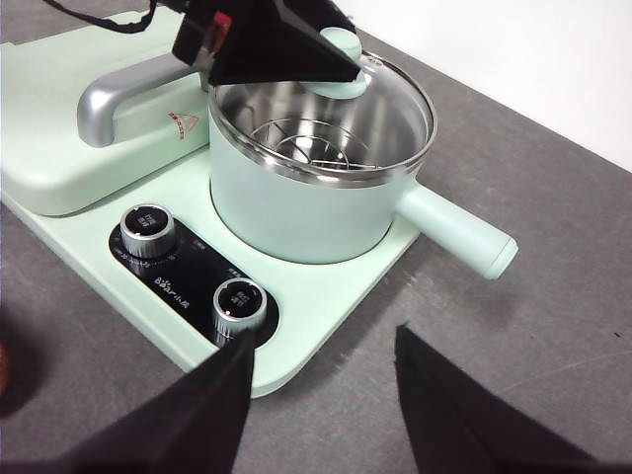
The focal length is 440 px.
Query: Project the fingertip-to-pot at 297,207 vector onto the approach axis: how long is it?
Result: 16.3 centimetres.
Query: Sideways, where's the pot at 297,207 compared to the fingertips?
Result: 1.7 centimetres to the left.
